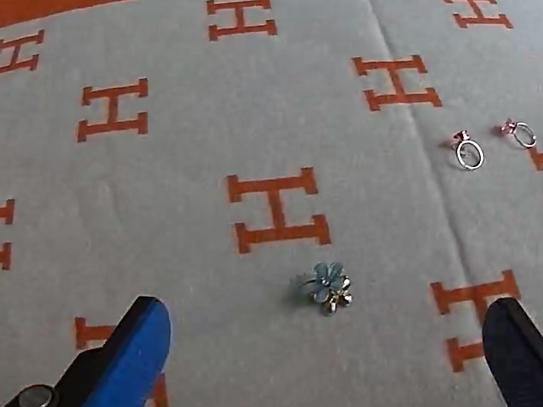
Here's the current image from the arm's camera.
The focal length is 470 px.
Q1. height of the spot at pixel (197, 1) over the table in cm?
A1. 0.0 cm

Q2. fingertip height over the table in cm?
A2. 8.2 cm

